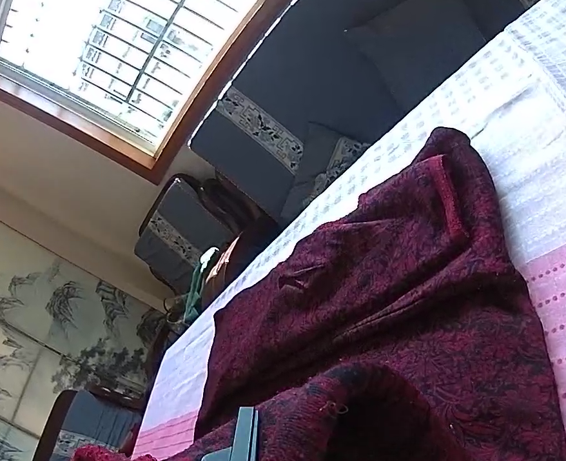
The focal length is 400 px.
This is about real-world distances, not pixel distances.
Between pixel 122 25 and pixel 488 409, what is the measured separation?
1995 millimetres

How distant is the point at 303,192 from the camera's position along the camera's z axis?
1424 millimetres

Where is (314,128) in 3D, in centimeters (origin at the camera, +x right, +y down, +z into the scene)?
(10.9, -35.8, 135.1)

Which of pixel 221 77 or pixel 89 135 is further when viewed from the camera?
pixel 89 135

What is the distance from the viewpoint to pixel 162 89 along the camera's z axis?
181.7 cm

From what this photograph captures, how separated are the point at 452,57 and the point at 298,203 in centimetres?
75.0

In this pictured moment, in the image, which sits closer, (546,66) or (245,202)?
(546,66)

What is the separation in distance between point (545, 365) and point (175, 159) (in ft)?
5.81

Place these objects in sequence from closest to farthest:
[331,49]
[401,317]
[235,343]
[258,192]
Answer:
[401,317] → [235,343] → [331,49] → [258,192]

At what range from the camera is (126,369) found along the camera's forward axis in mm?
2006

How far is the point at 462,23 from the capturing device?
909 millimetres

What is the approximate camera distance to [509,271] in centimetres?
21.0

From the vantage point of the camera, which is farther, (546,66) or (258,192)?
(258,192)

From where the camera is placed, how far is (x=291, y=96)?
1315 mm

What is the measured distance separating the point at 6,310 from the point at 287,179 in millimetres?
1666

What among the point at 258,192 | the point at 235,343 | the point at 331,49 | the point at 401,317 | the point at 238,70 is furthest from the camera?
the point at 258,192

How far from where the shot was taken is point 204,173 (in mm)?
1792

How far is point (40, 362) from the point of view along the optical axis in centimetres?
178.8

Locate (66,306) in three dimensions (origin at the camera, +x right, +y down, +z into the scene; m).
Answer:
(-1.218, 0.373, 1.969)

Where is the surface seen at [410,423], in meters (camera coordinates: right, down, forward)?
(0.039, 0.056, 0.104)

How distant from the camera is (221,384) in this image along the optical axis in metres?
0.42

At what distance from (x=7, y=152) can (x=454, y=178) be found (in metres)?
2.32

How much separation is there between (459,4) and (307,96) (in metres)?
0.59
